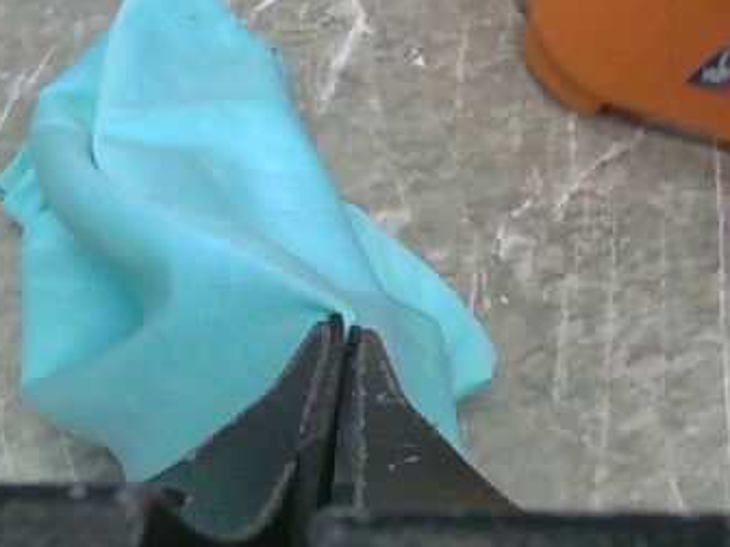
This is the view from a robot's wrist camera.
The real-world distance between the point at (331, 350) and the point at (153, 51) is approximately 27.1cm.
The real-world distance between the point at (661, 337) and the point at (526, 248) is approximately 9.2cm.
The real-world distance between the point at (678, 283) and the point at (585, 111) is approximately 12.2cm.
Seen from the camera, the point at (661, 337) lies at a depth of 47.9cm.
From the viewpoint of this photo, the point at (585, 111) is 53.1cm away.
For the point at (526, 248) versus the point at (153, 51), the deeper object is the point at (526, 248).
